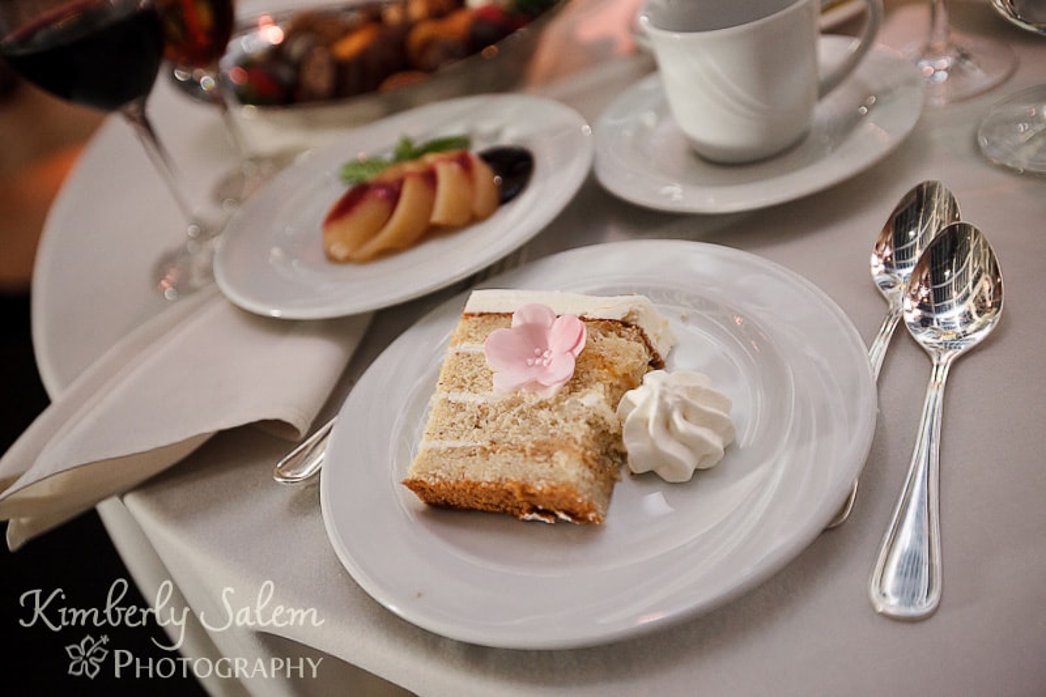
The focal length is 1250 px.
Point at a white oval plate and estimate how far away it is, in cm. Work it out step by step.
Pixel: (646, 511)
Endpoints: (348, 566), (866, 366)
Size in the image = sqrt((866 - 348)**2 + (566 - 366)**2) = 555 px
True size ~ 19.4 cm
Distance from the camera = focal length * true size / size in the image = 1250 * 19.4 / 555 = 43.7 cm
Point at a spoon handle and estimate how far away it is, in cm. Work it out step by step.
Pixel: (914, 523)
Endpoints: (898, 617), (945, 356)
Size in the image = sqrt((945 - 898)**2 + (617 - 356)**2) = 265 px
True size ~ 8.6 cm
Distance from the camera = focal length * true size / size in the image = 1250 * 8.6 / 265 = 40.6 cm
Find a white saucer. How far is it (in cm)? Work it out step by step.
Pixel: (789, 175)
Endpoints: (598, 175), (922, 107)
Size in the image = sqrt((922 - 598)**2 + (175 - 107)**2) = 331 px
True size ~ 16.1 cm
Distance from the camera = focal length * true size / size in the image = 1250 * 16.1 / 331 = 60.8 cm
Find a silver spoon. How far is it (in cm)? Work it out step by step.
Pixel: (944, 336)
Endpoints: (901, 619), (964, 222)
Size in the image = sqrt((964 - 901)**2 + (619 - 222)**2) = 402 px
True size ~ 15.0 cm
Distance from the camera = focal length * true size / size in the image = 1250 * 15.0 / 402 = 46.6 cm
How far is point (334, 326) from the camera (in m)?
0.580
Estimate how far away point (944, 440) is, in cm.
43.6
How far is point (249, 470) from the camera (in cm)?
51.9
